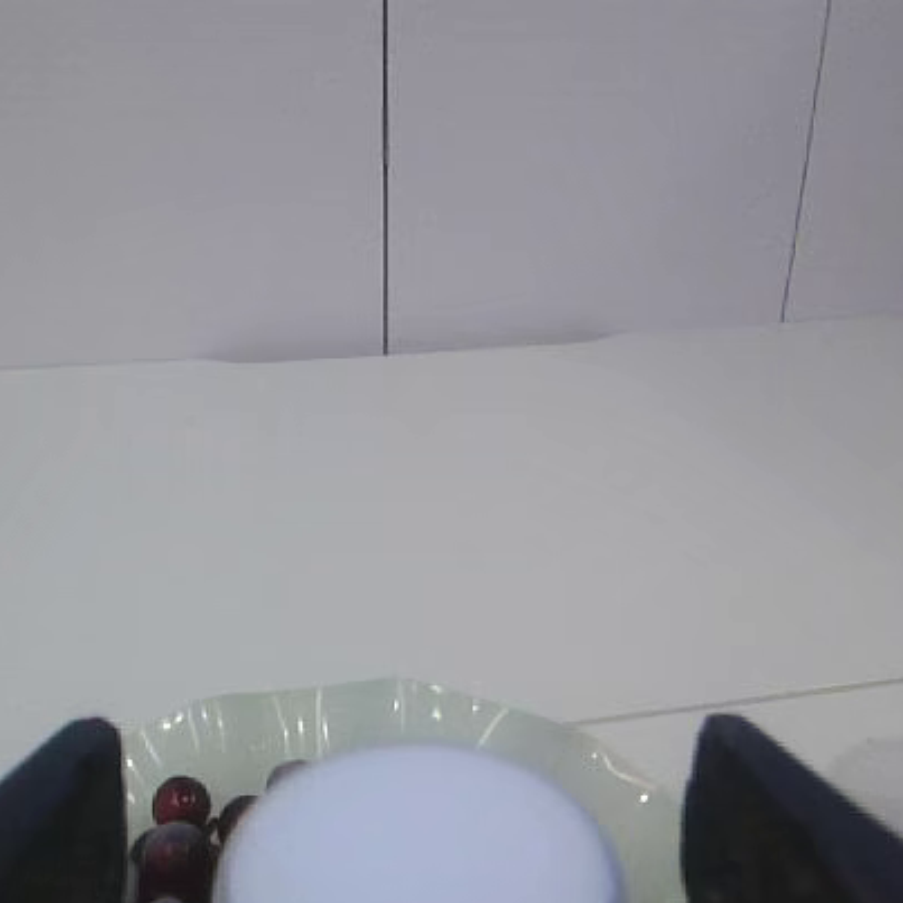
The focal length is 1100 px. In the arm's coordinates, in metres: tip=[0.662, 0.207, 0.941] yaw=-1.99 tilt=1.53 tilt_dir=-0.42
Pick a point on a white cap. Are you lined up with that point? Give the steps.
White cap: pixel (417, 899)
Spot straight below the gripper: (405, 791)
Error right in the picture ≈ 0.000 m
Error up in the picture ≈ -0.023 m
Picture right, in the arm's axes = (cos(yaw), sin(yaw)) = (cos(-1.99), sin(-1.99)) = (-0.407, -0.913)
Picture up, in the arm's axes = (-sin(yaw), cos(yaw)) = (0.913, -0.407)
Move = error right · picture right + error up · picture up = 0.000 · (-0.407, -0.913) + (-0.023) · (0.913, -0.407) = (-0.021, 0.009) m
New position = tip + move = (0.662, 0.207) + (-0.021, 0.009) = (0.641, 0.216) m
Length of the move = √((-0.021)² + 0.009²) = 0.023 m
Lined up (within 0.02 m)? 0.023 ≥ 0.02, so no
